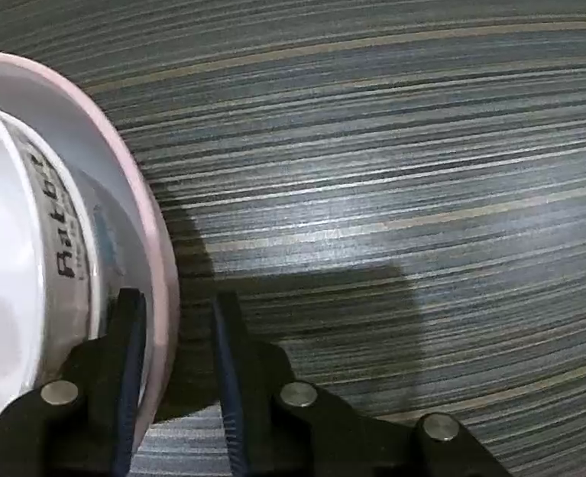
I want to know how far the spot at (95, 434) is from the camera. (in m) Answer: It's roughly 0.068 m from the lens.
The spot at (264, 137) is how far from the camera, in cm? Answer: That's 17.1 cm.
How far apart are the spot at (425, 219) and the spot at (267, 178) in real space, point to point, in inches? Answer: Around 2.4 in, point to point.
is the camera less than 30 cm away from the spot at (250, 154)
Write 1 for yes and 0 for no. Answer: 1
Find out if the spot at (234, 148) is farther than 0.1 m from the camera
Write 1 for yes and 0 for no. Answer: 1
